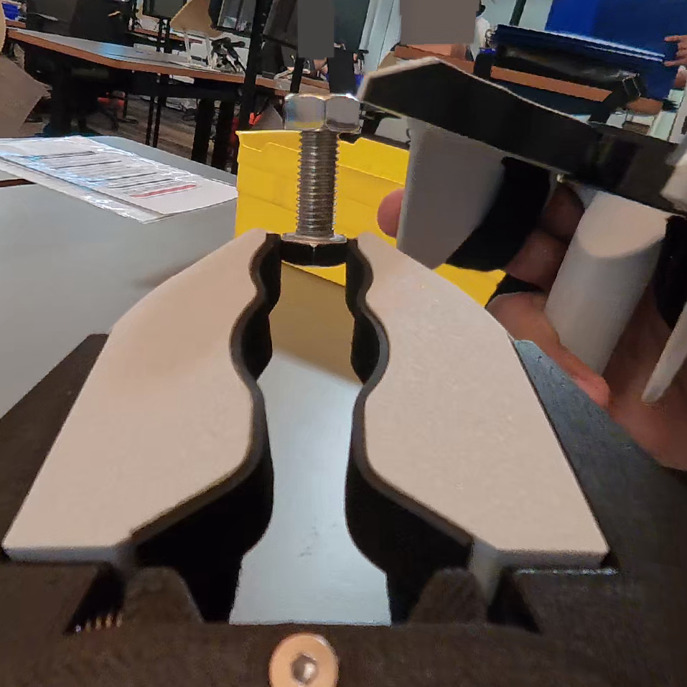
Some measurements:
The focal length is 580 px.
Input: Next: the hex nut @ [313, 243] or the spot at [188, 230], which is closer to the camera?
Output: The hex nut @ [313, 243].
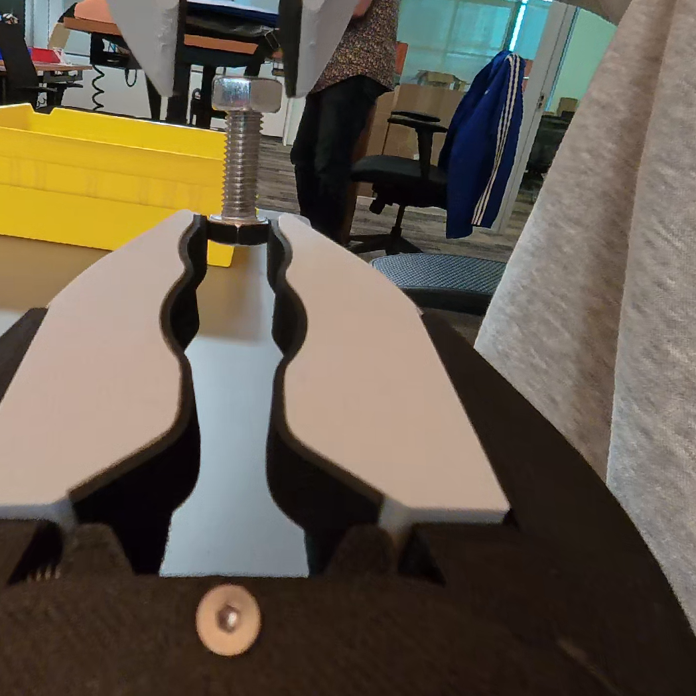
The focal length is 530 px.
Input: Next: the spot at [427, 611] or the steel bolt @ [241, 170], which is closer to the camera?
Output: The spot at [427, 611].
